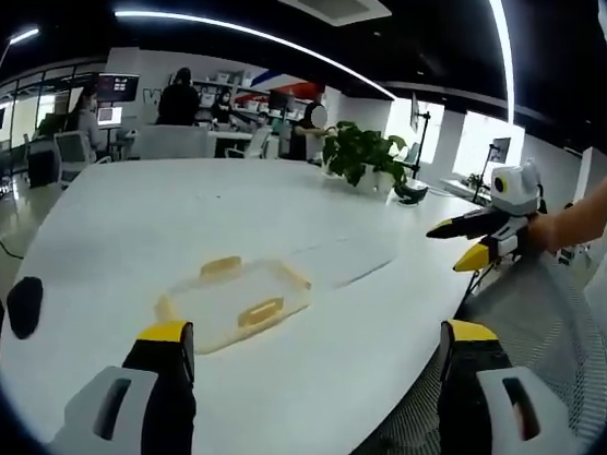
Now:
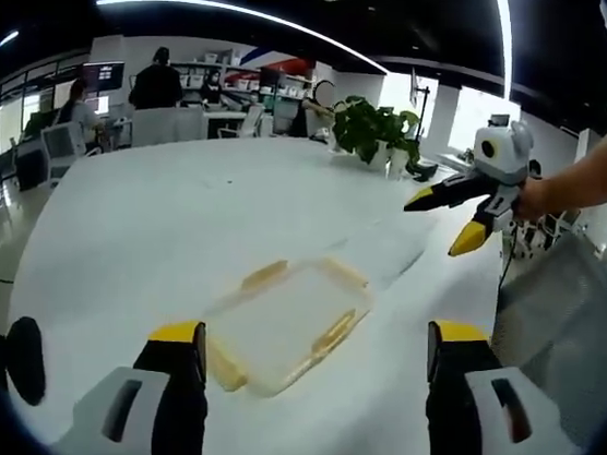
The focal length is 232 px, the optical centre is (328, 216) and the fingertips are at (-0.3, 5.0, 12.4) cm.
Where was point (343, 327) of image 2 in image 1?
[269, 312]
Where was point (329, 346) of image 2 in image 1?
[256, 325]
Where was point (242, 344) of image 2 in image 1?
[191, 315]
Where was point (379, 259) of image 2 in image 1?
[334, 267]
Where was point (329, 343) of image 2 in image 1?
[255, 322]
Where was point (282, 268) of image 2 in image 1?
[235, 264]
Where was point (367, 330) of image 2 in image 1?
[297, 321]
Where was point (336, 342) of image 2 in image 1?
[265, 324]
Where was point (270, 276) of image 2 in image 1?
[224, 269]
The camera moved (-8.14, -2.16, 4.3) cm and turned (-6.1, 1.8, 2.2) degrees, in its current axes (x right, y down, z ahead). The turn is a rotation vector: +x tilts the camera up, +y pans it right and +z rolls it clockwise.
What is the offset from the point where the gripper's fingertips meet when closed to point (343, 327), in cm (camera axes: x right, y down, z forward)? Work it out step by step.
In image 1: (269, 312)
Lens distortion: too large to triangulate
Estimated depth ≈ 19.6 cm
Right of the camera ≈ 1.4 cm
Down from the camera ≈ 10.2 cm
From the fingertips = (right, down, depth) - fingertips = (1.4, 10.2, 19.6) - (-0.3, 5.0, 12.4) = (1.7, 5.2, 7.2) cm
Between the fingers? no
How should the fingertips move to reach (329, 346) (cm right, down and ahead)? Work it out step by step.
In image 1: (256, 325)
Lens distortion: too large to triangulate
Estimated depth ≈ 18.4 cm
Right of the camera ≈ 0.1 cm
Down from the camera ≈ 11.6 cm
From the fingertips = (right, down, depth) - fingertips = (0.1, 11.6, 18.4) - (-0.3, 5.0, 12.4) = (0.4, 6.6, 6.0) cm
Between the fingers? no
